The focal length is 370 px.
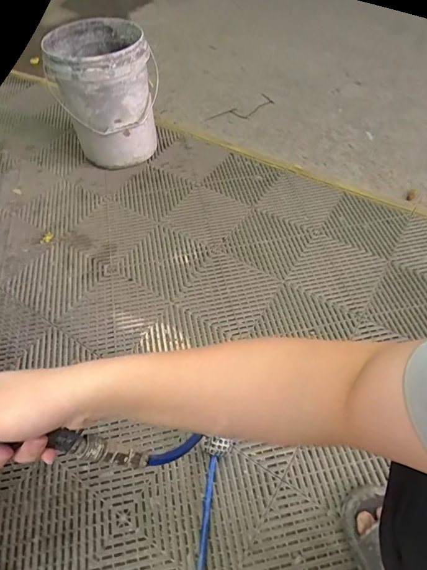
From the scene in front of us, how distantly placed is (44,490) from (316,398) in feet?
2.039

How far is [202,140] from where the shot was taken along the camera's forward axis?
55.25 inches

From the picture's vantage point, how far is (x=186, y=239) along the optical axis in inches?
42.66

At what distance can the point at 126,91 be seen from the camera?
108.5 centimetres

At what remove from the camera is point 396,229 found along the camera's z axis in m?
1.046

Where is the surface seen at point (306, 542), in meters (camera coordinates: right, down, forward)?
(0.158, 0.436, 0.623)

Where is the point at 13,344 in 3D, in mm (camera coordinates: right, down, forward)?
(-478, 142, 882)

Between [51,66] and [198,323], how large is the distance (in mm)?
796

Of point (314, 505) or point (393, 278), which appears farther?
point (393, 278)

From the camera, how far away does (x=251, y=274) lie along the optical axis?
1.001 m

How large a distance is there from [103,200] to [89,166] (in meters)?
0.196

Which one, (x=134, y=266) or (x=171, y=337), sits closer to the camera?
(x=171, y=337)

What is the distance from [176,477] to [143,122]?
104.6cm

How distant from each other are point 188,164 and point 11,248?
25.38 inches

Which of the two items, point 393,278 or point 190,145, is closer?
point 393,278

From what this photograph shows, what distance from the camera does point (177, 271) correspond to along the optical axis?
1.014 metres

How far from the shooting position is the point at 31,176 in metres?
1.252

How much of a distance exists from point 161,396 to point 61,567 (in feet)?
1.728

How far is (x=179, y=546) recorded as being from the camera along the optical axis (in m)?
0.633

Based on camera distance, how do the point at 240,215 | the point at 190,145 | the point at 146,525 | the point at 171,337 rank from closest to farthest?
the point at 146,525 → the point at 171,337 → the point at 240,215 → the point at 190,145

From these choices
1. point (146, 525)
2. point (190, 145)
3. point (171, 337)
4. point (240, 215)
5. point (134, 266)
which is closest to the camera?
point (146, 525)

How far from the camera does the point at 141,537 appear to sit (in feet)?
2.106

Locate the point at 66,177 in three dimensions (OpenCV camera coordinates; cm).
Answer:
(-50.3, -36.7, 126.1)
